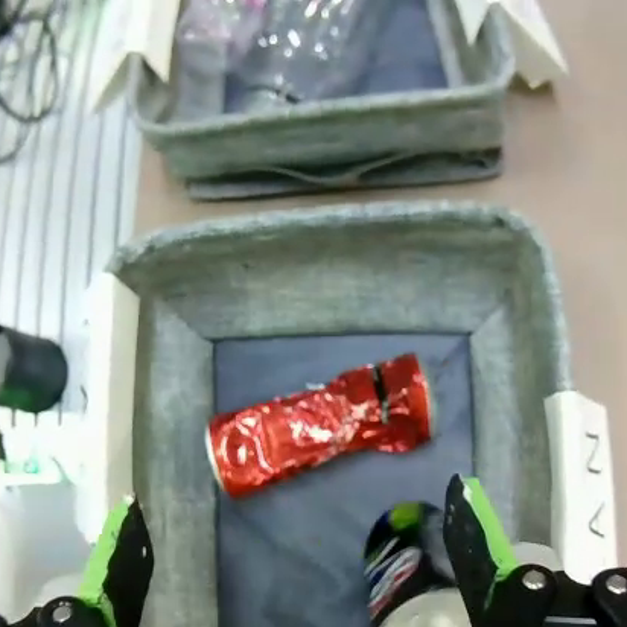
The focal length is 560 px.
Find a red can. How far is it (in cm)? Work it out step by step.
Location: (317, 425)
Endpoints: (210, 457), (430, 396)
Size in pixels = √((430 - 210)² + (457 - 396)²) = 228 px
Real size ≈ 12.4 cm
Depth = focal length · real size / size in pixels = 560 · 12.4 / 228 = 30.5 cm
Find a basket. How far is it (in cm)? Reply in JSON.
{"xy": [317, 260], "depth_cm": 30.9}
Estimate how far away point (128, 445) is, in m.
0.278
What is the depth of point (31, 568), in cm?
38.7
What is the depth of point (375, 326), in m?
0.329
